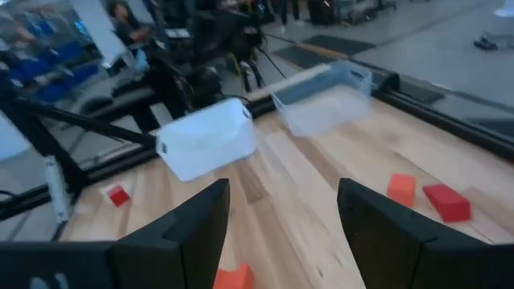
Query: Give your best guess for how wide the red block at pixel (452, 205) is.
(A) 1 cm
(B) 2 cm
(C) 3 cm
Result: C
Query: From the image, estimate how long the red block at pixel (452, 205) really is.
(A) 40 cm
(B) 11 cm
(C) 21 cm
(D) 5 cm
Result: D
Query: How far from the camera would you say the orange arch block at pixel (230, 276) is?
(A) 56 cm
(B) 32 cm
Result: B
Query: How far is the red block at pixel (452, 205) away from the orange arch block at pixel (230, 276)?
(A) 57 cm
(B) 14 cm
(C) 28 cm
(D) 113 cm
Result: C
